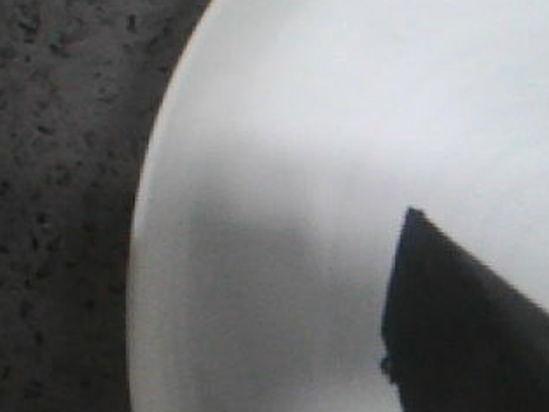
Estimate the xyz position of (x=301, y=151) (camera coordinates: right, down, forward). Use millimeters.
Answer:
(5, -10, 162)

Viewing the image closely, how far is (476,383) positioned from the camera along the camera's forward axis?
0.098 meters

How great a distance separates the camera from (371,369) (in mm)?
166

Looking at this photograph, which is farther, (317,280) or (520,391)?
(317,280)

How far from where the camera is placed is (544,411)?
0.275 ft

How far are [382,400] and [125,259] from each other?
0.175 ft

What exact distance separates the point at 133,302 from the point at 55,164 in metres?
0.030

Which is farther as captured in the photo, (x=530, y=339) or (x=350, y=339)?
(x=350, y=339)

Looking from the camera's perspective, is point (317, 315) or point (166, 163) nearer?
point (166, 163)

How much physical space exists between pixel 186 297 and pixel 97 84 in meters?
0.042

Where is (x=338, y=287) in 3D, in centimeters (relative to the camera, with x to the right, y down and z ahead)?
(1.2, 1.5, 16.8)

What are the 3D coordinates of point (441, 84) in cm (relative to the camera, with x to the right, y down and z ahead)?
(3.3, -2.4, 17.3)

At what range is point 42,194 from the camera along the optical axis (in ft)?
0.493

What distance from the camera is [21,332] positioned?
0.149m

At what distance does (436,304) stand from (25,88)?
8.2 cm

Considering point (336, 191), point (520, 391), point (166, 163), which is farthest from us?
point (336, 191)

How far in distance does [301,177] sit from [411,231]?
0.142ft

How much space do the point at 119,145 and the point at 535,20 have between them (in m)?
0.090

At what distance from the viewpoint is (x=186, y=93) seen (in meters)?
0.137

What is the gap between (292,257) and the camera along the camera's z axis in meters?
0.166

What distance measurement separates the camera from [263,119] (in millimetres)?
156

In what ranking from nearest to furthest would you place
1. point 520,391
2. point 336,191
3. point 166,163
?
point 520,391
point 166,163
point 336,191

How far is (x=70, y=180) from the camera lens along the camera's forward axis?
0.499ft
